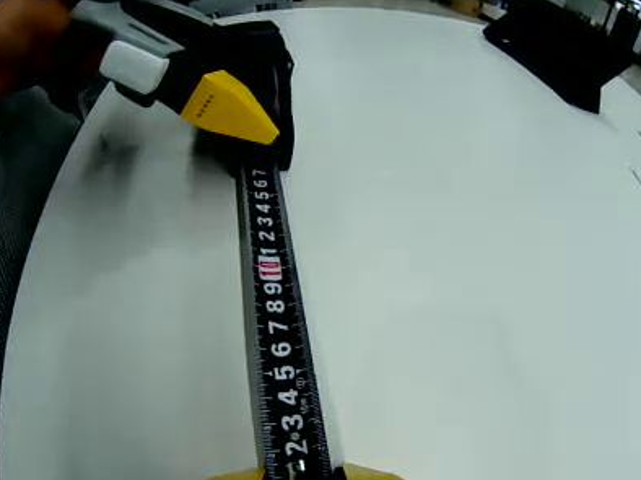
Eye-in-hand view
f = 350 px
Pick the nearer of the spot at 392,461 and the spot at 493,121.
The spot at 392,461
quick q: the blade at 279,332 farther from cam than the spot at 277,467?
Yes
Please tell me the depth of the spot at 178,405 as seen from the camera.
4.9 inches
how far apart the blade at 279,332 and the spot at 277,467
2.1 inches
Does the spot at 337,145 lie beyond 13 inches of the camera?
No
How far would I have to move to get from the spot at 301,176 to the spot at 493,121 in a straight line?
7.7 inches
